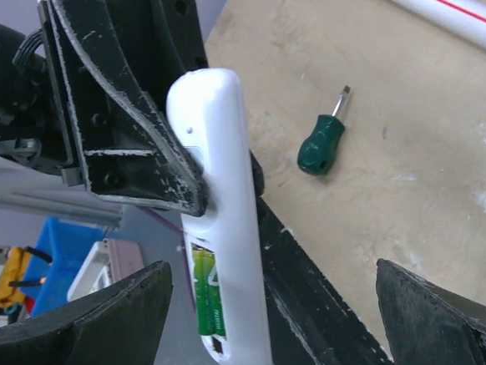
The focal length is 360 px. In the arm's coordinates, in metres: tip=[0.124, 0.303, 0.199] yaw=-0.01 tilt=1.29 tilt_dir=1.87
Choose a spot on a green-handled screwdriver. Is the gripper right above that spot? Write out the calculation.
Green-handled screwdriver: pixel (317, 150)
Spot straight below the gripper: (451, 298)
Offset right in the image ≈ -0.089 m
Offset up in the image ≈ 0.143 m
Image right, in the arm's axes = (cos(yaw), sin(yaw)) = (cos(-0.01), sin(-0.01)) = (1.000, -0.010)
Image up, in the arm's axes = (-sin(yaw), cos(yaw)) = (0.010, 1.000)
Move = offset right × image right + offset up × image up = -0.089 × (1.000, -0.010) + 0.143 × (0.010, 1.000) = (-0.088, 0.144) m
Goal = tip + move = (0.124, 0.303) + (-0.088, 0.144) = (0.036, 0.447) m
Distance to move = √((-0.088)² + 0.144²) = 0.169 m
Lined up (within 0.02 m)? 0.169 ≥ 0.02, so no
